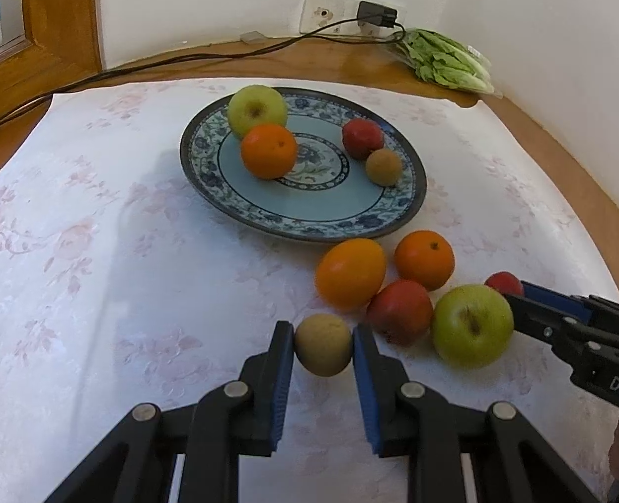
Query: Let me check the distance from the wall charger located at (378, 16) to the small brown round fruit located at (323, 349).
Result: 560 mm
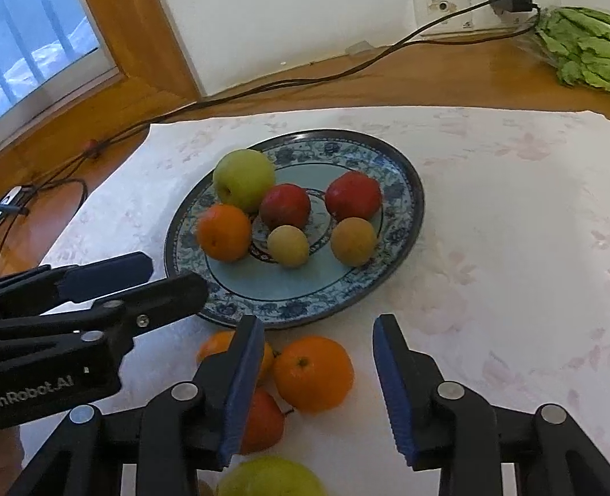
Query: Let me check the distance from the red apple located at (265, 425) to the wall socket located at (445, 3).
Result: 531 mm
